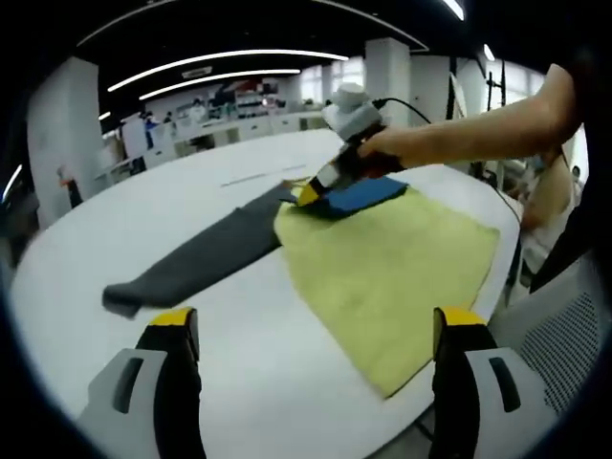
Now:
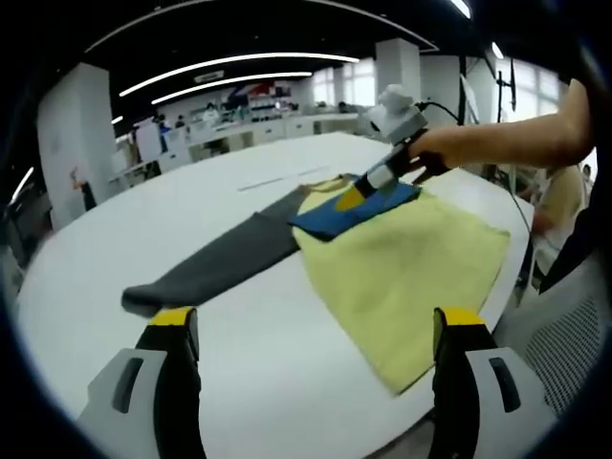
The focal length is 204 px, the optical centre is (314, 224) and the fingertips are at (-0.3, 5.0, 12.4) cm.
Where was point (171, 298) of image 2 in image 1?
[151, 296]
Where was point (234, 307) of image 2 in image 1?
[214, 305]
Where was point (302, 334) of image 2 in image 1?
[284, 334]
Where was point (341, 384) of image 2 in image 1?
[327, 388]
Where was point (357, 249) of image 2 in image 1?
[338, 245]
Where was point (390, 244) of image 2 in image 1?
[373, 240]
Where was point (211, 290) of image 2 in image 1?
[192, 287]
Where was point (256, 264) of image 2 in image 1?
[237, 261]
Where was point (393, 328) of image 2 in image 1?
[379, 329]
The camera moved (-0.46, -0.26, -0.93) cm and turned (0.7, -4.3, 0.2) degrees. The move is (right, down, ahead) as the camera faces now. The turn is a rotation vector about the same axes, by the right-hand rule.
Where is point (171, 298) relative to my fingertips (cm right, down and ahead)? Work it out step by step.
Same point in image 1: (151, 296)
Lens distortion: too large to triangulate
Estimated depth ≈ 21.6 cm
Right of the camera ≈ -19.8 cm
Down from the camera ≈ 10.3 cm
From the fingertips = (right, down, depth) − fingertips = (-19.8, 10.3, 21.6) − (-0.3, 5.0, 12.4) = (-19.5, 5.3, 9.2) cm
Between the fingers? no
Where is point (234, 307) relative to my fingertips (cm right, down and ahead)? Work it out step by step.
Same point in image 1: (214, 305)
Lens distortion: too large to triangulate
Estimated depth ≈ 21.4 cm
Right of the camera ≈ -9.5 cm
Down from the camera ≈ 9.9 cm
From the fingertips = (right, down, depth) − fingertips = (-9.5, 9.9, 21.4) − (-0.3, 5.0, 12.4) = (-9.2, 4.9, 9.0) cm
Between the fingers? no
